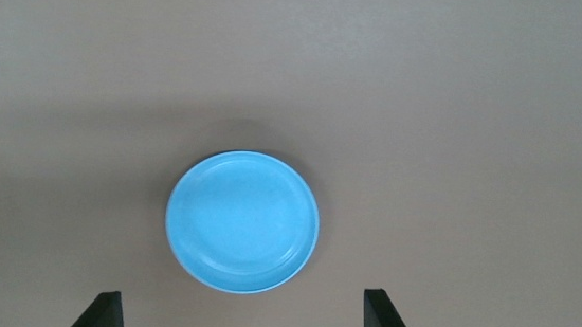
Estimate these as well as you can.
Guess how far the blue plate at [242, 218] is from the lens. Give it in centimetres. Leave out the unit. 55
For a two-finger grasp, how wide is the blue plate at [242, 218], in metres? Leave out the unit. 0.20
